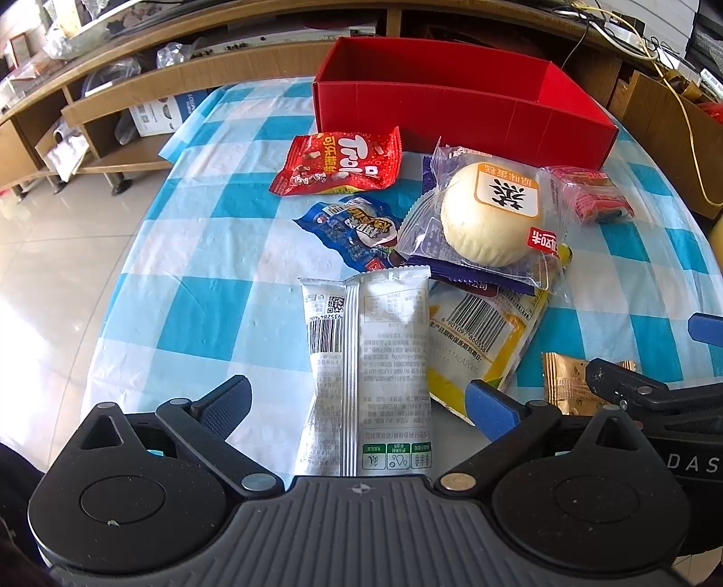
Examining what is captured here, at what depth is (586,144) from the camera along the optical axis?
0.24 metres

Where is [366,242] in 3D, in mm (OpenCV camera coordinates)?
(4, -38, 202)

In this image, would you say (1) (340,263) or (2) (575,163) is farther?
(2) (575,163)

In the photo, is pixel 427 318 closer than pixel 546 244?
No

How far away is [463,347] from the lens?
0.595ft

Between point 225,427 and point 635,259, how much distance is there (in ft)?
1.07

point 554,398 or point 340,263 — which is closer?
point 554,398

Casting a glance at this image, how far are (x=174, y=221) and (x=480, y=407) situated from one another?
0.855 feet

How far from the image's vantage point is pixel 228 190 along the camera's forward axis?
10.27 inches

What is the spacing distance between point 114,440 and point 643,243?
39.0 cm

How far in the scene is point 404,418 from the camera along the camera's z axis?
14.8 centimetres

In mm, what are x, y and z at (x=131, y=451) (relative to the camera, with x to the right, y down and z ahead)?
(-54, 35, 61)

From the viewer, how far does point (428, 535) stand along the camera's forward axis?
0.05m

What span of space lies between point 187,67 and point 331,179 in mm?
417

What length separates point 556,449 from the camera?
80 mm

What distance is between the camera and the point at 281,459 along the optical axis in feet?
0.52

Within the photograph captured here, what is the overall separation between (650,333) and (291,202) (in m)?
0.30

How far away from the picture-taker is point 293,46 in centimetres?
37.1

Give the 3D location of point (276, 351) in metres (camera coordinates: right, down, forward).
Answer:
(-0.048, 0.026, 0.188)

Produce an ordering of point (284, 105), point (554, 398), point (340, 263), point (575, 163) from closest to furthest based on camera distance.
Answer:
point (554, 398), point (340, 263), point (575, 163), point (284, 105)

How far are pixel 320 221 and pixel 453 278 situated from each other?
9.0 centimetres

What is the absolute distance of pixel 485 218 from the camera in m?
0.15

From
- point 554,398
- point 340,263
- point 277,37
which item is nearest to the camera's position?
point 554,398
